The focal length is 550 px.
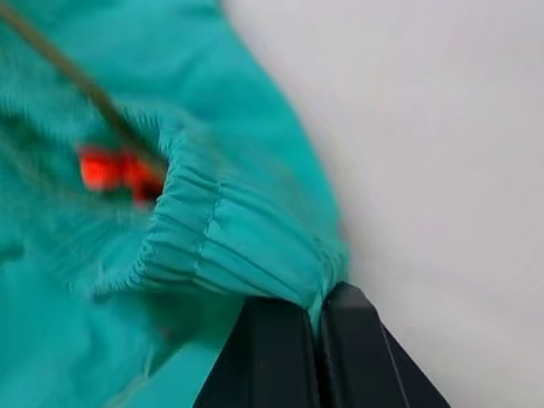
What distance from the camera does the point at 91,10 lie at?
7.98 inches

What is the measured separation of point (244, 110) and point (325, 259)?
0.312 feet

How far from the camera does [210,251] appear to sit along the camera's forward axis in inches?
3.37

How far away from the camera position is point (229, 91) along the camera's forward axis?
180 millimetres

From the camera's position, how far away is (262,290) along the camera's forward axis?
0.082m

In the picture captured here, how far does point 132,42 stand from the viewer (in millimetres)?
194

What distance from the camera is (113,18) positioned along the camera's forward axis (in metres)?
0.201

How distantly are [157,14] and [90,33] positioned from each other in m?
0.025

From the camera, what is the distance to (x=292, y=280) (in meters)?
0.082

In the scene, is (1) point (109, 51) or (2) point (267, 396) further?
(1) point (109, 51)

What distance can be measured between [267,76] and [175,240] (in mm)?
114

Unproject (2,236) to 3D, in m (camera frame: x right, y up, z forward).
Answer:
(-0.082, -0.010, 0.160)

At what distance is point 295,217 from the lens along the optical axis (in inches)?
3.69

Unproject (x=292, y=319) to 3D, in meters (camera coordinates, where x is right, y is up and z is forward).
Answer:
(0.003, -0.016, 0.075)

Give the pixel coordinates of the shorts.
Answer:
(14, 323)

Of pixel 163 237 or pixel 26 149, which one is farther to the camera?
pixel 26 149
